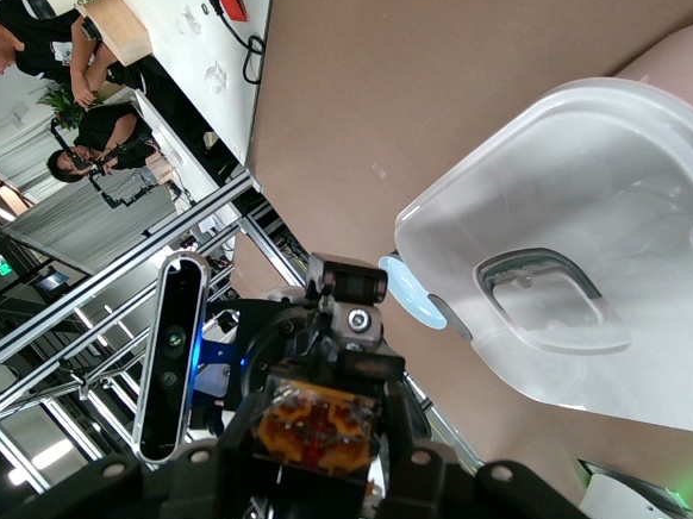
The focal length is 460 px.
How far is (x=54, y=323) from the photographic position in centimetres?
117.7

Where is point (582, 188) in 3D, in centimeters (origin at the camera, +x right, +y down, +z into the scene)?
(12.7, -3.8, 24.3)

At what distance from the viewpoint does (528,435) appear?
961 millimetres

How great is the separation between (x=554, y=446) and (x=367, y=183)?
0.629 metres

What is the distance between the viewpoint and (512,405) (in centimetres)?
92.0

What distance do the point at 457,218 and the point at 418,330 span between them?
2.437 ft

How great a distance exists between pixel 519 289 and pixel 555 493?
267mm

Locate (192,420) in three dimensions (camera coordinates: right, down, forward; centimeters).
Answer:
(-8.0, 8.4, 24.2)

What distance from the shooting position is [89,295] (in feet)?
3.979

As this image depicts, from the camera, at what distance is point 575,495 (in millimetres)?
967

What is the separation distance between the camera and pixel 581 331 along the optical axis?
32.6 cm

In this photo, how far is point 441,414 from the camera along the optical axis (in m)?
1.399

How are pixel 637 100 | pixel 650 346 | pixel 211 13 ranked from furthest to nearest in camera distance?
pixel 211 13 > pixel 650 346 > pixel 637 100

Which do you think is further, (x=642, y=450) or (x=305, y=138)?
(x=305, y=138)

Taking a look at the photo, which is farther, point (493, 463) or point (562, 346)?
point (562, 346)

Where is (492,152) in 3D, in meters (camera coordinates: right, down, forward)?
(0.090, -0.066, 0.282)

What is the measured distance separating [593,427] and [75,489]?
0.799 metres

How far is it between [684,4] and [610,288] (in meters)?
0.188

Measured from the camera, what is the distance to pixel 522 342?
0.401 meters

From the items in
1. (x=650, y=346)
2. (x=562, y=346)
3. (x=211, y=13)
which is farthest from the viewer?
(x=211, y=13)

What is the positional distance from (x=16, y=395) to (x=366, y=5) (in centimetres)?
183.5

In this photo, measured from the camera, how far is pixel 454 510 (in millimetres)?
105

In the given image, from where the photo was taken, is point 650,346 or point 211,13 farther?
point 211,13
